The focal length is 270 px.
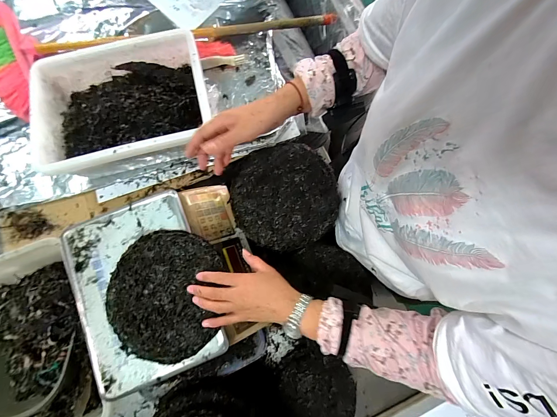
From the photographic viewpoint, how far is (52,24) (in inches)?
30.95

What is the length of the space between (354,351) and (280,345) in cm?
44.4

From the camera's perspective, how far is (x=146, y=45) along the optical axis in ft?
2.044

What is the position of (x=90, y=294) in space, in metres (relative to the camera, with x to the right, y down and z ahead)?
(-0.350, 0.160, 0.499)

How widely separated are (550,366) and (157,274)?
49.4 centimetres

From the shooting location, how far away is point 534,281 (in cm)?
19.5

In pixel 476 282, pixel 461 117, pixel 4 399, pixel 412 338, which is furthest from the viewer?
pixel 4 399

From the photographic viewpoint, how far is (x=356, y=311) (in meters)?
0.393

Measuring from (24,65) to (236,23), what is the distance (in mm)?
553

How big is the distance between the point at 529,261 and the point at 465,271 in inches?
2.00

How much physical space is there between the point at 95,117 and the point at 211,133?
0.359 metres

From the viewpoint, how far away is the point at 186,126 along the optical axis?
59.4 cm

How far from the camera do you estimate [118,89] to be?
0.622 meters

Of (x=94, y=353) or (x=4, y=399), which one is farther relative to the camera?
(x=4, y=399)

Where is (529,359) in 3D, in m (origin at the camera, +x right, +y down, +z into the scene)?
(0.194, 0.117, 0.207)

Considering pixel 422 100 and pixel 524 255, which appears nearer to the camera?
pixel 524 255

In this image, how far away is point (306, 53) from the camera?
791 millimetres

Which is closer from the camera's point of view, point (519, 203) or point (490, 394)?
point (519, 203)

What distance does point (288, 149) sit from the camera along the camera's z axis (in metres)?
0.530

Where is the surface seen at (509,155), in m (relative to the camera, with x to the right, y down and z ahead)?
(0.161, -0.037, 0.188)

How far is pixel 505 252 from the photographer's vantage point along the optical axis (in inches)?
8.21

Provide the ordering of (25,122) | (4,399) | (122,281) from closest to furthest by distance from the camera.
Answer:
(122,281) < (4,399) < (25,122)

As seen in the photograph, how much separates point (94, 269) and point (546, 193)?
2.074 feet
